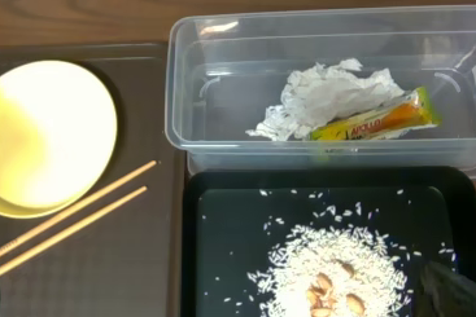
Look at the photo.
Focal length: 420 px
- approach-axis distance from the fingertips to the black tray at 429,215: 0.273 m.
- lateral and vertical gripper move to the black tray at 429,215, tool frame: Right 0.223 m, down 0.163 m.
